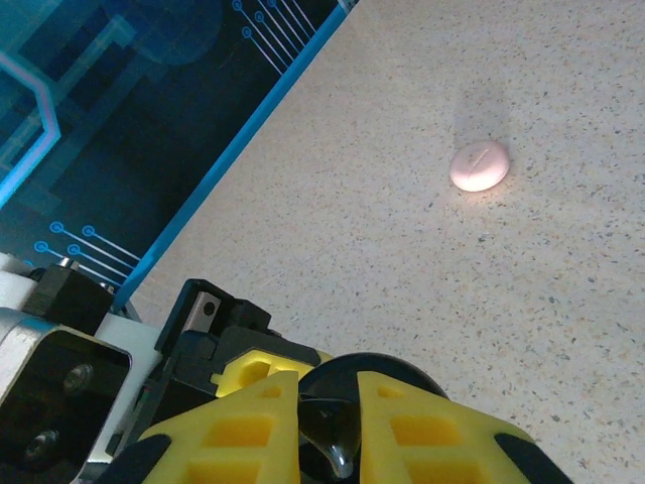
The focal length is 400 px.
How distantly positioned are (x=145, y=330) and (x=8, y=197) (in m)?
0.557

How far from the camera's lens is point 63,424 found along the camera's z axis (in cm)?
10.7

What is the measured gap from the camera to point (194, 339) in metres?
0.152

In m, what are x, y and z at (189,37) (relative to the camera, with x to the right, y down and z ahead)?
(-0.218, -0.339, 0.637)

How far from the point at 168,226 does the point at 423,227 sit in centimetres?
50.9

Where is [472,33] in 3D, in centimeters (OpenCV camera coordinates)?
(17.4, -25.0, 46.0)

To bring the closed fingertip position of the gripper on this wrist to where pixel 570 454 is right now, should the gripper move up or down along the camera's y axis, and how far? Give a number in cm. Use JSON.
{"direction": "down", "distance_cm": 7.9}

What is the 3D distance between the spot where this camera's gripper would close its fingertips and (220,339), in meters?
0.068

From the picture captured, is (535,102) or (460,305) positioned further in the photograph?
(535,102)

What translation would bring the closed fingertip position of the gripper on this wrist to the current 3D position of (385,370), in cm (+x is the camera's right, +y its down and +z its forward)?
(1.4, -0.3, 0.9)

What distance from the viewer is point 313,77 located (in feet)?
2.117

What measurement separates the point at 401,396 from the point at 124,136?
671 millimetres

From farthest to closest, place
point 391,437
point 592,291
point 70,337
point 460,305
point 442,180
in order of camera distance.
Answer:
point 442,180 → point 460,305 → point 592,291 → point 70,337 → point 391,437

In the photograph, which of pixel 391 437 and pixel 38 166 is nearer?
pixel 391 437

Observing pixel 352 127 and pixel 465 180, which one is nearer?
pixel 465 180

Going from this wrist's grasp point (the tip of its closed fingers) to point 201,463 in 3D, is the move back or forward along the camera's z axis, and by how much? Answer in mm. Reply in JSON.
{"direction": "back", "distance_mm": 35}

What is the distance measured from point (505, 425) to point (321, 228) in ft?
1.225

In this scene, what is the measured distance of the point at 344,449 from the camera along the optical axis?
88 millimetres

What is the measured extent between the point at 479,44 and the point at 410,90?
0.087 m

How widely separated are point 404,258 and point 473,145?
0.377 ft

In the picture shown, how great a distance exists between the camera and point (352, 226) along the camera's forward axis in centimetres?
40.7

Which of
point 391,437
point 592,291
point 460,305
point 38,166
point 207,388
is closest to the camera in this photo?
point 391,437

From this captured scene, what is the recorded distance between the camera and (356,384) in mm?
99

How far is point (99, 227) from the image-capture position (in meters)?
0.640

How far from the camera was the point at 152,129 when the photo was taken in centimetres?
64.5

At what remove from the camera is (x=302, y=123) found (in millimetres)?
584

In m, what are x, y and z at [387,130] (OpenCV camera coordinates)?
(0.073, -0.134, 0.456)
